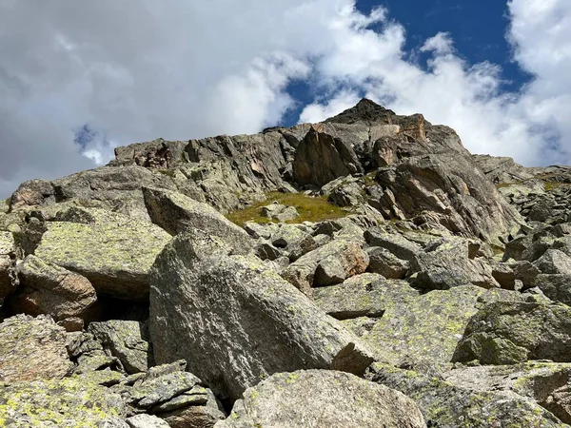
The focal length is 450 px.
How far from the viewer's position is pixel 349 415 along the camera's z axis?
29.6 feet

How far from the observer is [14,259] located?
1401 centimetres

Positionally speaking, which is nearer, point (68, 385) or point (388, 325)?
point (68, 385)

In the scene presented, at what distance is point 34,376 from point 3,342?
4.28ft

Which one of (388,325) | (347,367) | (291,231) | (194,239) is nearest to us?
(347,367)

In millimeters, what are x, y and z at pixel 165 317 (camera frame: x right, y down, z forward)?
(-3593, 3082, 13539)

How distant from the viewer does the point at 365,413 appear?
912cm

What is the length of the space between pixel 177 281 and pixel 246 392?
4998 mm

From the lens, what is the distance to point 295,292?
12523mm

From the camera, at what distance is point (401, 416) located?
29.9 feet

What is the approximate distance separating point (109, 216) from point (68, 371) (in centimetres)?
824

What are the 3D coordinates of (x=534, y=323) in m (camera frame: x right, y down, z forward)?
(7.54, 3.33, 13.75)

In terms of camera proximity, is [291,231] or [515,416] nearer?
[515,416]

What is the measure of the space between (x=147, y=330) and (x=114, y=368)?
1.59m

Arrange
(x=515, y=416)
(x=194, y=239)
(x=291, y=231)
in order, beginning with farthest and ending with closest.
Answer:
(x=291, y=231)
(x=194, y=239)
(x=515, y=416)

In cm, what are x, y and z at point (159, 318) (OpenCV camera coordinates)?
(-380, 314, 1366)

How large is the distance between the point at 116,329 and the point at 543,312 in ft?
43.6

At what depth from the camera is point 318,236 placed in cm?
3453

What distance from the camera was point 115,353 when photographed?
44.9ft

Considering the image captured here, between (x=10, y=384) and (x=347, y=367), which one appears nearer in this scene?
(x=10, y=384)

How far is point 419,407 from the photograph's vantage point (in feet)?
32.0

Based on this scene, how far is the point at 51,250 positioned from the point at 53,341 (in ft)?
14.5

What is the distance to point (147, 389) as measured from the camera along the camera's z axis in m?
10.3
